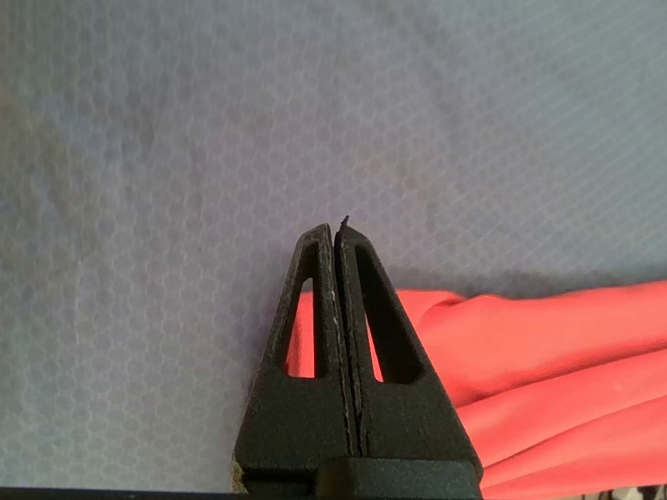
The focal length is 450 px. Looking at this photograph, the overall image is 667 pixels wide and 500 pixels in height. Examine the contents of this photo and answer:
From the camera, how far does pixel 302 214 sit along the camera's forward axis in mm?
186

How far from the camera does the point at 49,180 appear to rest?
0.161 m

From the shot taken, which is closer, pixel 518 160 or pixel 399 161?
pixel 399 161

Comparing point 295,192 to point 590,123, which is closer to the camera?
point 295,192

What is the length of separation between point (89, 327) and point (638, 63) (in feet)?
1.035

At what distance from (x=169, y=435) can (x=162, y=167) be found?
0.109 meters

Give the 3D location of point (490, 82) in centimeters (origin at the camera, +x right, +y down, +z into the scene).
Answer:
(7.4, -8.0, 22.6)

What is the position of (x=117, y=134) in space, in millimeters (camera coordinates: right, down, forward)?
(-80, -43, 161)

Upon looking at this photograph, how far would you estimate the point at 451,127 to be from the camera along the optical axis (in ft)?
0.715

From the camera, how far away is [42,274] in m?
0.162

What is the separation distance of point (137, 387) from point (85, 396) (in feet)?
0.066

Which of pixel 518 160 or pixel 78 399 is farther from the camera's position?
pixel 518 160

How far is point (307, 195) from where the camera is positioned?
187 millimetres

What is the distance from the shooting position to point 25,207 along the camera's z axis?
0.163 metres

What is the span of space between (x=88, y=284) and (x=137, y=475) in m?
0.085

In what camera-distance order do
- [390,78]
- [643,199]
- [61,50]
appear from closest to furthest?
[61,50]
[390,78]
[643,199]

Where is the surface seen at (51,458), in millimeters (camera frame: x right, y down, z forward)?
(-114, 84, 170)

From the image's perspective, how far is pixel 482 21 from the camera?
219mm

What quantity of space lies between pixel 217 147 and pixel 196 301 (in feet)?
0.197

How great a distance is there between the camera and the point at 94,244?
16.2cm

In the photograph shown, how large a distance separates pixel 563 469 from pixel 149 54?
29.6 cm

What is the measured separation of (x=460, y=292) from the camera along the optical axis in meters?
0.226

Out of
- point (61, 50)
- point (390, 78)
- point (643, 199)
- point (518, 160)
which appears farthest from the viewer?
point (643, 199)
